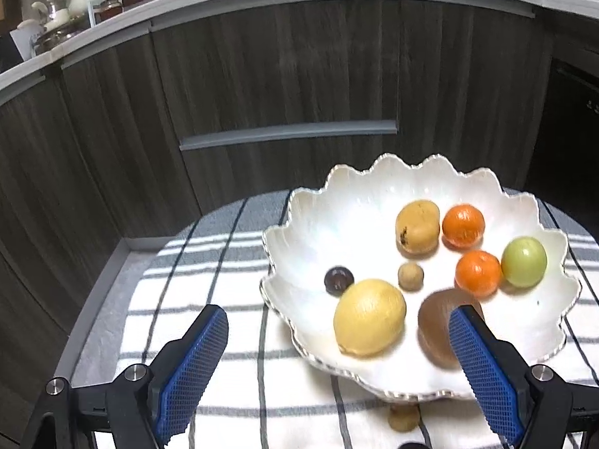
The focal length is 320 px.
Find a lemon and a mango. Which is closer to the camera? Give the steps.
Lemon: at (369, 324), depth ≈ 22.3 cm
Mango: at (417, 227), depth ≈ 31.5 cm
Comparison: 22.3 < 31.5
Answer: lemon
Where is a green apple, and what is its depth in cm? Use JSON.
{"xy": [524, 261], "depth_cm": 25.1}
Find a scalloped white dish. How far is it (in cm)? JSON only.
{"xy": [544, 234], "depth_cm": 27.2}
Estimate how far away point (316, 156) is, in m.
0.815
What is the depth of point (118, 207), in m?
0.898
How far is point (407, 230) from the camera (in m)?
0.315
